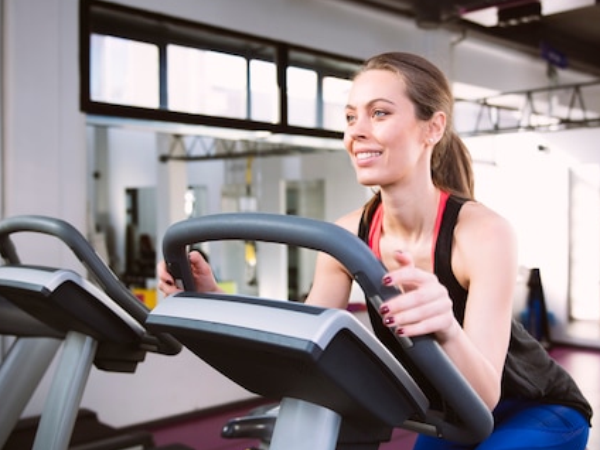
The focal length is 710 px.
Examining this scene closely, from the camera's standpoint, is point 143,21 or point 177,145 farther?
point 177,145

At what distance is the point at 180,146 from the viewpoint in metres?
11.7

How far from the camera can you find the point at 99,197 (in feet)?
44.0

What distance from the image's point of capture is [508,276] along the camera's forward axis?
4.19ft

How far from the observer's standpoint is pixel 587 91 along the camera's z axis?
1011 cm

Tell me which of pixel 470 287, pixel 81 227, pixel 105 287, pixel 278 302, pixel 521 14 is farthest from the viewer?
pixel 521 14

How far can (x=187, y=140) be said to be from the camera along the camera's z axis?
12.2 m

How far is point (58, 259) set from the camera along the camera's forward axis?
14.5ft

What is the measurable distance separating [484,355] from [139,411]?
12.7 feet

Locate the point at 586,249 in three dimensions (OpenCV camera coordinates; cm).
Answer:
(348, 30, 845)

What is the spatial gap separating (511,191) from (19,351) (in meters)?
7.06

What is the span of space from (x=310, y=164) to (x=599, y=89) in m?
4.45

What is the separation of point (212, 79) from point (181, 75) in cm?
23

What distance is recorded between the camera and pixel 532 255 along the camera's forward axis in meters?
8.30

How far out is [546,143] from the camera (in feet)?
26.7

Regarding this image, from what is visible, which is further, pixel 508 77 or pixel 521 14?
pixel 508 77

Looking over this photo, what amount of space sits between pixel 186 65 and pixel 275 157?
520cm

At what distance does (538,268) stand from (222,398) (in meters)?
4.61

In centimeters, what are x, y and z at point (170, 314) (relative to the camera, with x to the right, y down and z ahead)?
(-19, 13, 104)

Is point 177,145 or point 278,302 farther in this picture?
point 177,145

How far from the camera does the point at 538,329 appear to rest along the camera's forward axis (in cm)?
775

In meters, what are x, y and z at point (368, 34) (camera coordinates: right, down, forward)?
(0.63, -1.73, 6.42)

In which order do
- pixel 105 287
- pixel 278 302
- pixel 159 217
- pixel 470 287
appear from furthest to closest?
1. pixel 159 217
2. pixel 105 287
3. pixel 470 287
4. pixel 278 302
